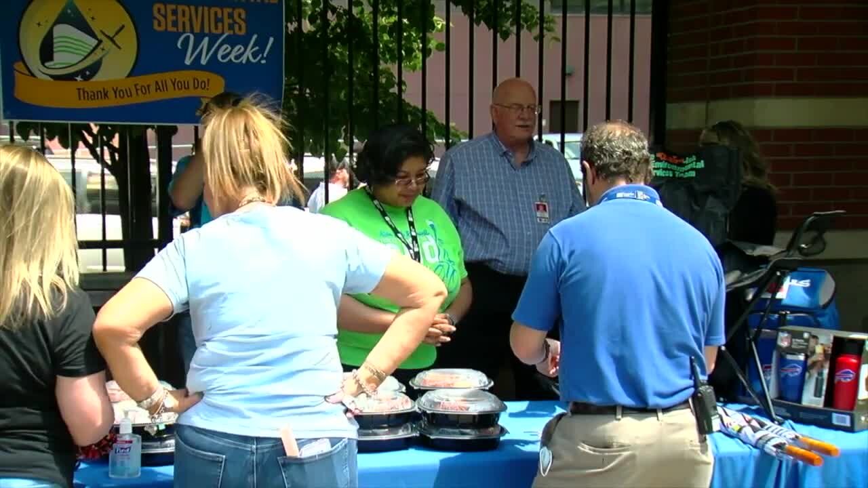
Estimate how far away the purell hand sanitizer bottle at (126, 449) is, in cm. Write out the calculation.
Endpoints: (126, 412), (124, 478)
Physical size ≈ 18.2 cm
Size in the image = sqrt((126 - 124)^2 + (478 - 412)^2) = 66 px
Focal length ≈ 1010 px
Depth = focal length * physical size / size in the image = 1010 * 18.2 / 66 = 278.5 cm
